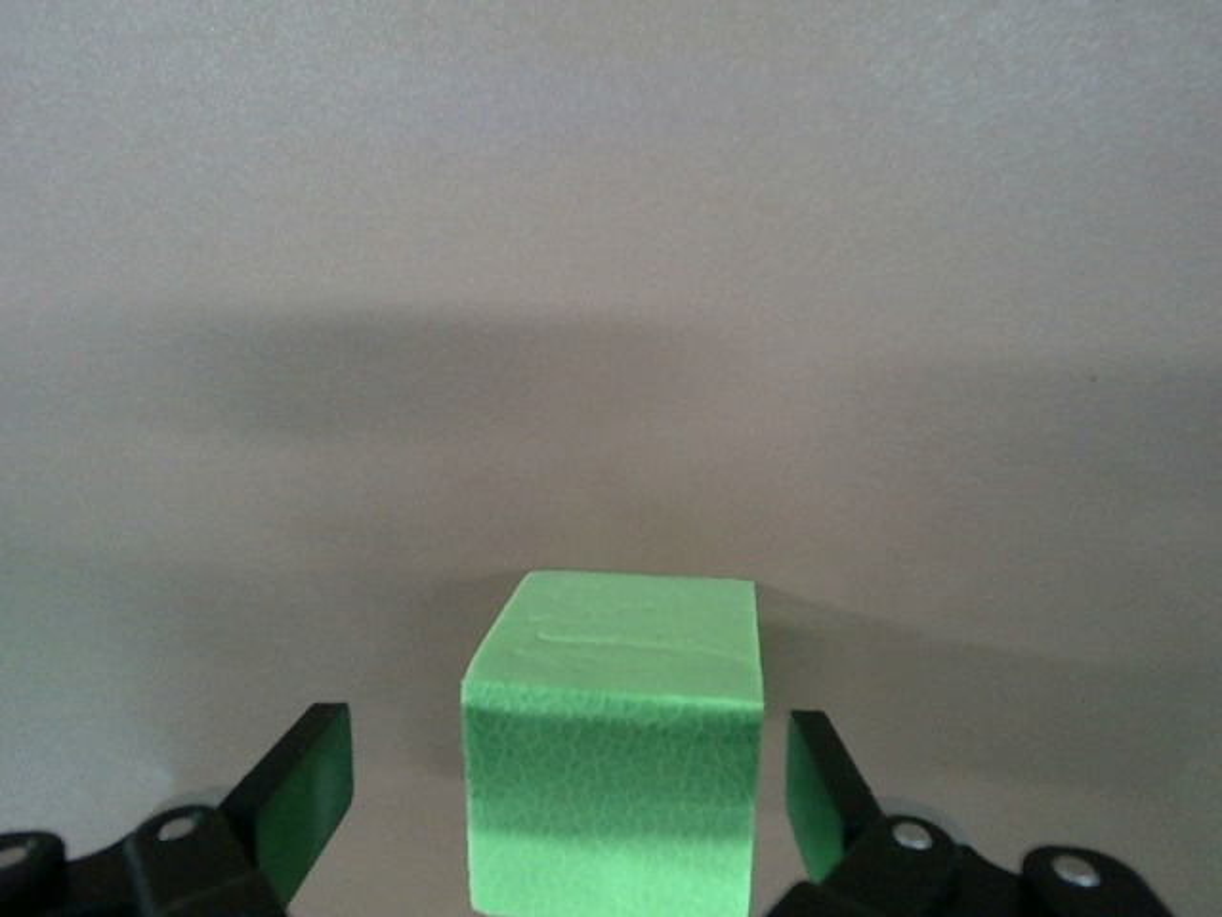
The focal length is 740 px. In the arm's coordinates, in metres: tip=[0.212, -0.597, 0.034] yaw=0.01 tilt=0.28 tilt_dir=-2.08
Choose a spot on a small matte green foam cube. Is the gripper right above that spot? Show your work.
Small matte green foam cube: at (615, 742)
Where the gripper would land: (570, 746)
Offset right in the picture ≈ 0.013 m
Offset up in the picture ≈ 0.017 m
Picture right, in the arm's axes = (cos(yaw), sin(yaw)) = (cos(0.01), sin(0.01)) = (1.000, 0.010)
Picture up, in the arm's axes = (-sin(yaw), cos(yaw)) = (-0.010, 1.000)
Move = offset right × picture right + offset up × picture up = 0.013 × (1.000, 0.010) + 0.017 × (-0.010, 1.000) = (0.013, 0.017) m
Goal = tip + move = (0.212, -0.597) + (0.013, 0.017) = (0.225, -0.580) m
Distance to move = √(0.013² + 0.017²) = 0.021 m
Lined up (within 0.02 m)? 0.021 ≥ 0.02, so no
